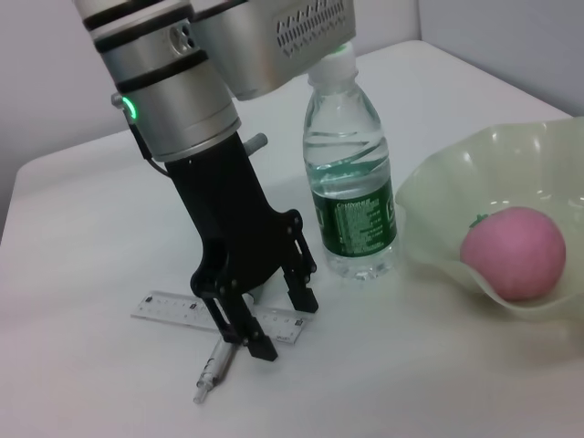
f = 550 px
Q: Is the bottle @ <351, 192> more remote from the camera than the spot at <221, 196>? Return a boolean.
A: true
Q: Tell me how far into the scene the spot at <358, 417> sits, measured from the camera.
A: 13.3 in from the camera.
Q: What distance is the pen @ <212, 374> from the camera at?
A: It's roughly 14.8 in from the lens.
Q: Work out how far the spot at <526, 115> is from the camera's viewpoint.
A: About 23.1 in from the camera.
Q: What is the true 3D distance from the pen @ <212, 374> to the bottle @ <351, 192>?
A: About 6.2 in.
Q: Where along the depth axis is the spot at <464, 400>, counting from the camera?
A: Roughly 13.1 in.
